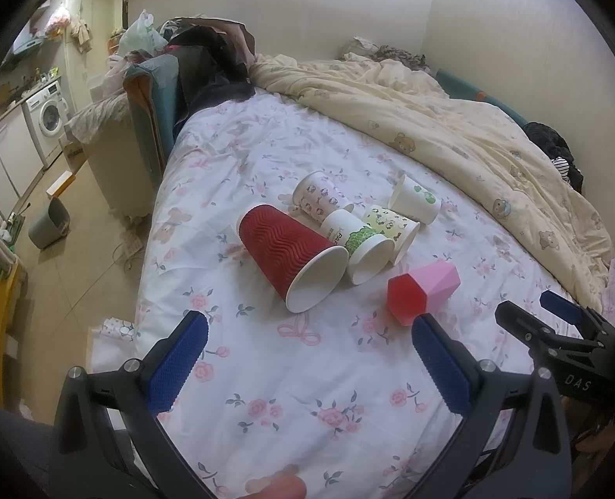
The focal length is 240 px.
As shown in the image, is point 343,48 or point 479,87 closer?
point 479,87

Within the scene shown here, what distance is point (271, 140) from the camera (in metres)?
0.49

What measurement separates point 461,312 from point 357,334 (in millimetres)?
171

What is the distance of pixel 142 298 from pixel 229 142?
37.4 centimetres

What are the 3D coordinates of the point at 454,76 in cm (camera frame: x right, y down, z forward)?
(91.7, -106.9, 98.7)

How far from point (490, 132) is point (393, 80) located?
1.763ft

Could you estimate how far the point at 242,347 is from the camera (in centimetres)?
22.7

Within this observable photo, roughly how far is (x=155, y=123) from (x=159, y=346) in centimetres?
48.7

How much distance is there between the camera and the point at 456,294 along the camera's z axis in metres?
0.31

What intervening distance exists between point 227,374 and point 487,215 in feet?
1.87

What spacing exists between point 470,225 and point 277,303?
1.314 ft

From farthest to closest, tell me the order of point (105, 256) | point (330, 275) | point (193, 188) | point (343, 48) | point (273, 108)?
point (343, 48) > point (105, 256) > point (273, 108) > point (193, 188) > point (330, 275)

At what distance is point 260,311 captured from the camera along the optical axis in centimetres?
26.0

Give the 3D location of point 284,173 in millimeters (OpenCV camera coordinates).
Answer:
(-44, -143, 432)

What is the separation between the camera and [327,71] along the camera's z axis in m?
0.88

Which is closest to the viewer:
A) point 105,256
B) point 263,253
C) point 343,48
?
point 263,253

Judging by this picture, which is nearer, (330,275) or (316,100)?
(330,275)

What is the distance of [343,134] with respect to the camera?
0.56 meters

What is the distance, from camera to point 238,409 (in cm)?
18.2

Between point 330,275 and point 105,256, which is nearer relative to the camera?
point 330,275

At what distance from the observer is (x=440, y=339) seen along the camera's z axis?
0.08 metres

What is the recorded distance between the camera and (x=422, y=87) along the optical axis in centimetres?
94.6

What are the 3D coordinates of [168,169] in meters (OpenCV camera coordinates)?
(-0.285, -0.162, 0.413)
